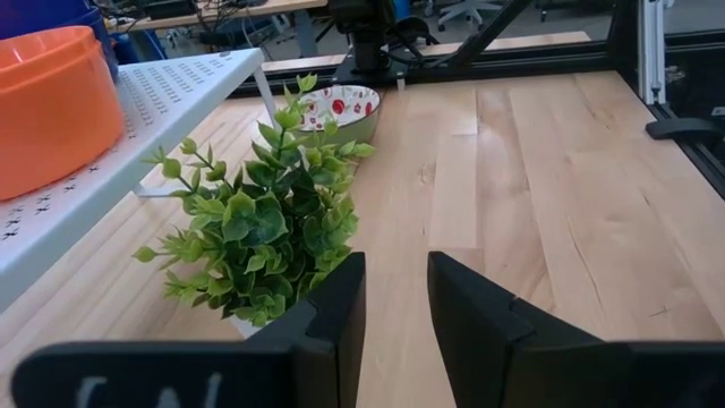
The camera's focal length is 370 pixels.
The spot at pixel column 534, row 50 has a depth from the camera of 58.3 centimetres.
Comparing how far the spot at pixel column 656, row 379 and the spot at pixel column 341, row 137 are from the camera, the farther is the spot at pixel column 341, row 137.
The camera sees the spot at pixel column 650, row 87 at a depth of 46.4 centimetres.
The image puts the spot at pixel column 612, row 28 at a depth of 51.8 centimetres.
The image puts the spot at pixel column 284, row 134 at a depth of 18.2 centimetres.
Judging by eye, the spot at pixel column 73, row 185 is 18.0 centimetres from the camera.
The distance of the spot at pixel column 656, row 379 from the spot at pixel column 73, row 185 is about 22.8 centimetres.
